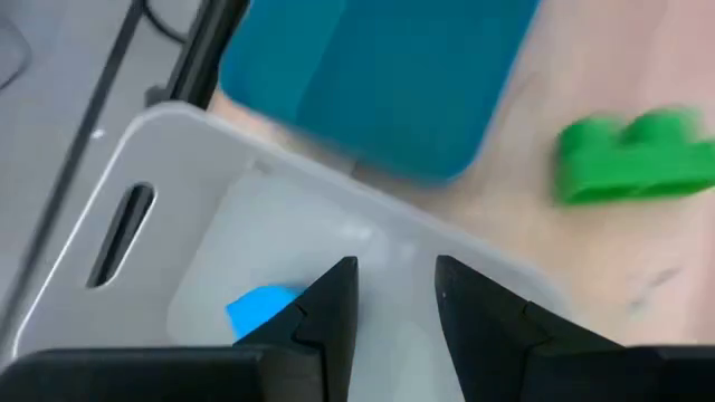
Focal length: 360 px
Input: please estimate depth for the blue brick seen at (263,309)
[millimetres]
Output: 184 mm
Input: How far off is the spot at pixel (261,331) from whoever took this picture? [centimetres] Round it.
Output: 6 cm
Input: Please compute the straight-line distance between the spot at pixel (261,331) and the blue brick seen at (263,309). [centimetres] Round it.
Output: 13 cm
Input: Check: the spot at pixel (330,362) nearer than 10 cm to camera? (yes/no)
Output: yes
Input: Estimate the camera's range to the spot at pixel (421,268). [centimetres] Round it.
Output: 20 cm
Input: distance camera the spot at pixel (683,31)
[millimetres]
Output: 194 mm
